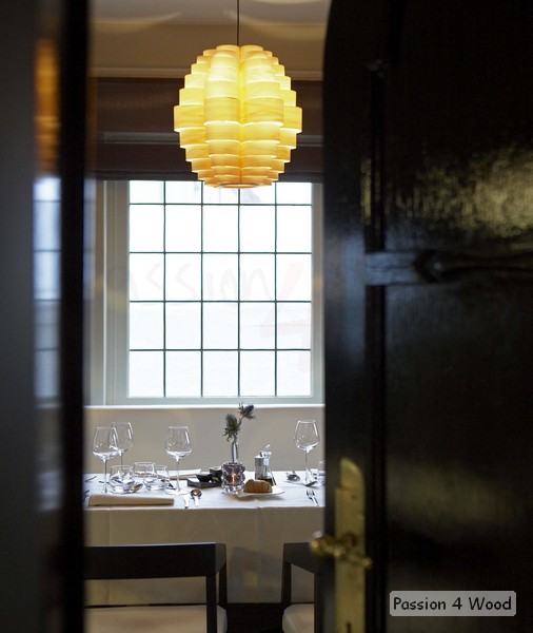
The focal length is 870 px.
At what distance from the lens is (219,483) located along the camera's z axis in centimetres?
350

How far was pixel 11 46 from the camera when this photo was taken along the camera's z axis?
43.6 inches

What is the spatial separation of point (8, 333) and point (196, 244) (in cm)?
476

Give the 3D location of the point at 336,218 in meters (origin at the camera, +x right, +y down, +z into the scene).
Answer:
(0.13, -0.17, 1.55)

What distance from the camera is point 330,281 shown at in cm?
156

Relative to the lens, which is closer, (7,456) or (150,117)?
(7,456)

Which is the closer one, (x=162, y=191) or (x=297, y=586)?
(x=297, y=586)

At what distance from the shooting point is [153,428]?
5348mm

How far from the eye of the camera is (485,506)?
1531mm

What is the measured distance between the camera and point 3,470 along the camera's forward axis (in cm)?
111

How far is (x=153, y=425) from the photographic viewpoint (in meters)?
5.35

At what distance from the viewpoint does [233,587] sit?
3117 millimetres

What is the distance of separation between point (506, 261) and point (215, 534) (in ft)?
6.15

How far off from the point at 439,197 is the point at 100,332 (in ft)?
14.4

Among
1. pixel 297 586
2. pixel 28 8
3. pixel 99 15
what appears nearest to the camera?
pixel 28 8

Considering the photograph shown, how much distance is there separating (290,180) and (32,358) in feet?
14.6

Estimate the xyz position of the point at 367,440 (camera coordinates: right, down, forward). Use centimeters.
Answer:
(17, 21, 149)

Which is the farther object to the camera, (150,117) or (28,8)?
(150,117)

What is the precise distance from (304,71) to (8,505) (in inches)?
177

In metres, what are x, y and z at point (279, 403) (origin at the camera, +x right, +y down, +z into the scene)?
(0.09, 0.59, 5.91)

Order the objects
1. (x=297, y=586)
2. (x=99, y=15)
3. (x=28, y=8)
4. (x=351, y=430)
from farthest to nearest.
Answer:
1. (x=99, y=15)
2. (x=297, y=586)
3. (x=351, y=430)
4. (x=28, y=8)

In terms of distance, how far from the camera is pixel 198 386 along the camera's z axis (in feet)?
19.3

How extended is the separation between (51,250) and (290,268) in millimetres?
4756
